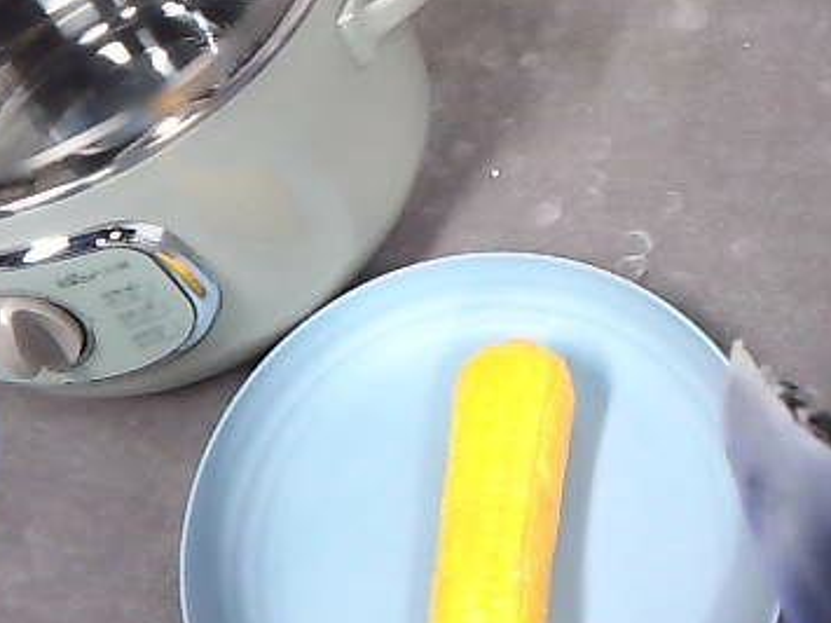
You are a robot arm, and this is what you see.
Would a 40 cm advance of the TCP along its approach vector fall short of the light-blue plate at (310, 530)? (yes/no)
no
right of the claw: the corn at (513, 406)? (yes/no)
yes
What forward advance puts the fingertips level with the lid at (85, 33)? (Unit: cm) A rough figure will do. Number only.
39
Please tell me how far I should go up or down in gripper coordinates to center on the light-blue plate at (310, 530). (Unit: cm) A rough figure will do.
18 down
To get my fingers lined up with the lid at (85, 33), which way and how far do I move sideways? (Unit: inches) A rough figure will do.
5 left
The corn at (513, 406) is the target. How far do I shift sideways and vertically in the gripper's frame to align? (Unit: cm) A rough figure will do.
5 right; 12 down
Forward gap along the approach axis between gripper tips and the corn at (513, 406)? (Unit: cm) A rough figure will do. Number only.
18
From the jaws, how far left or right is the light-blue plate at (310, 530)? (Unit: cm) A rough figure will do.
2 left
